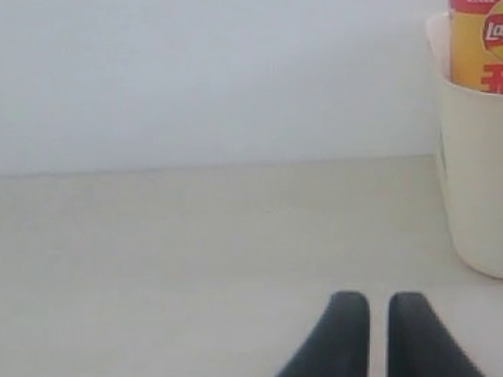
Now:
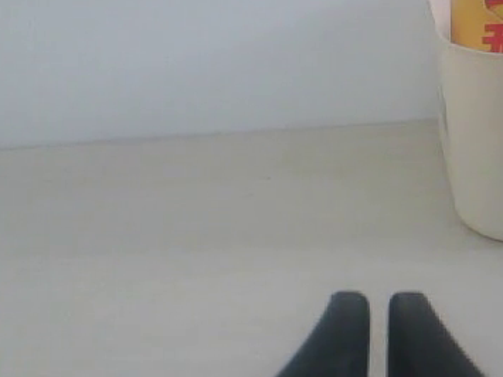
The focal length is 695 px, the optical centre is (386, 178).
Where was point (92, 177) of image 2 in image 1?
[91, 209]
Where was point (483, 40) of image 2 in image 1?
[482, 80]
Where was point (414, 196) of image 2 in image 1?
[412, 232]
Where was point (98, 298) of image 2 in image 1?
[94, 331]
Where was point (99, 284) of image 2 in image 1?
[95, 317]
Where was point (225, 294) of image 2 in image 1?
[222, 328]
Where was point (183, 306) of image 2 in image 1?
[179, 341]
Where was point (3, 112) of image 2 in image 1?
[4, 143]
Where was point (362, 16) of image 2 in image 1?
[362, 54]
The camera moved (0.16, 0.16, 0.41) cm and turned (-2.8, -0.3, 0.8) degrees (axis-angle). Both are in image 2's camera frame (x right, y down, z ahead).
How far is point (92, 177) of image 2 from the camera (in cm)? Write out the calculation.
Match in image 1: (91, 209)
Lens distortion: small
Without the rotation = (91, 209) rotated by (2.8, 0.3, -0.8) degrees = (96, 179)
Shift in x = 96 - 92 = 4 px, too small to triangulate
Depth ~ 63.4 cm
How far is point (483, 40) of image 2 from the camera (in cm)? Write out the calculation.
Match in image 1: (482, 80)
Lens distortion: small
Without the rotation = (482, 80) rotated by (2.8, 0.3, -0.8) degrees = (485, 44)
Shift in y = 44 - 40 = 4 px, too small to triangulate
Depth ~ 51.2 cm
